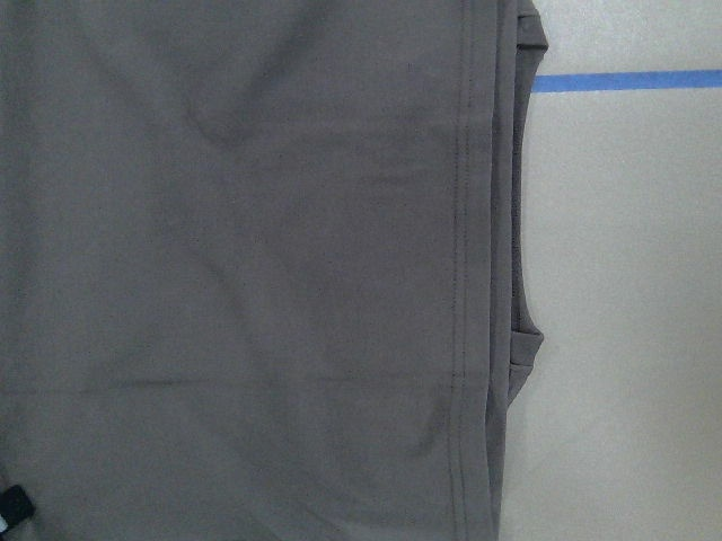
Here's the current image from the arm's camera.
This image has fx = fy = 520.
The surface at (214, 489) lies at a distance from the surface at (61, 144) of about 24 cm.
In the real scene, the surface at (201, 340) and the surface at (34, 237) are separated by 14 cm, point to point.
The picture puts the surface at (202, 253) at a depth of 33 cm.
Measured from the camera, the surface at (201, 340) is 32 cm away.
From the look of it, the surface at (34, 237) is 34 cm from the camera.
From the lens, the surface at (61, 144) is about 34 cm away.
